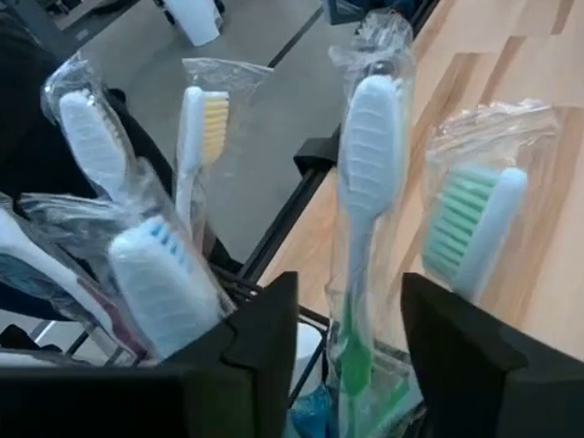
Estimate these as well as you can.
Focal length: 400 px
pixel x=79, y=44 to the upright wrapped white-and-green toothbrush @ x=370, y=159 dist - 3.28 meters
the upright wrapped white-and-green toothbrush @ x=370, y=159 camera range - 0.09 meters
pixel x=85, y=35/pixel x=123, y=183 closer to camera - pixel x=123, y=183
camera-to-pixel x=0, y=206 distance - 0.13 meters
